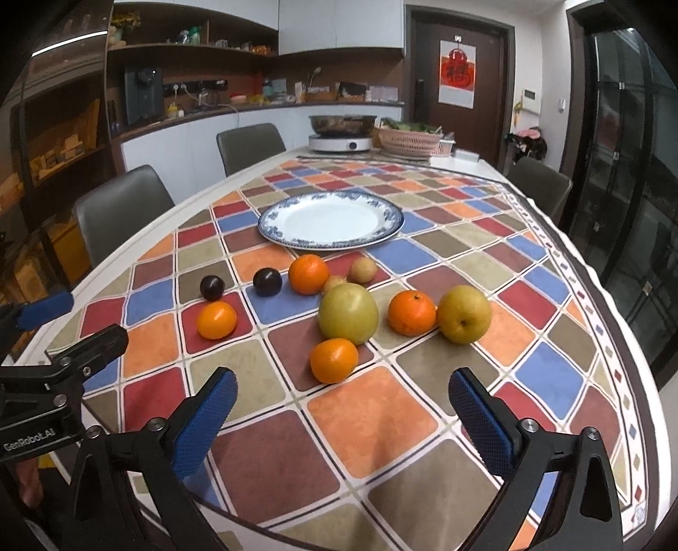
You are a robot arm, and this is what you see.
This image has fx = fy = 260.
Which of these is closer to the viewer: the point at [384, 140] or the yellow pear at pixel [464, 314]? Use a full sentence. Checking the point at [384, 140] against the yellow pear at pixel [464, 314], the one with less depth is the yellow pear at pixel [464, 314].
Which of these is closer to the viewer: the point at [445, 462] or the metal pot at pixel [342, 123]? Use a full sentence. Checking the point at [445, 462] against the metal pot at pixel [342, 123], the one with less depth is the point at [445, 462].
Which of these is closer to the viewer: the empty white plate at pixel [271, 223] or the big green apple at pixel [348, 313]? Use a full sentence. Checking the empty white plate at pixel [271, 223] against the big green apple at pixel [348, 313], the one with less depth is the big green apple.
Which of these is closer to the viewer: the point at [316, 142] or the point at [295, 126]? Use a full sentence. Checking the point at [316, 142] against the point at [295, 126], the one with less depth is the point at [316, 142].
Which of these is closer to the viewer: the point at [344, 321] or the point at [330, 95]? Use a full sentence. Checking the point at [344, 321] against the point at [330, 95], the one with less depth is the point at [344, 321].
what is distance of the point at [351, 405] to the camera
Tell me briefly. The depth of the point at [351, 405] is 6.6 inches.
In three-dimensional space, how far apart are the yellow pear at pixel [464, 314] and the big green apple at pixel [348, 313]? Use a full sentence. The distance separating the yellow pear at pixel [464, 314] and the big green apple at pixel [348, 313] is roughly 3.5 inches.
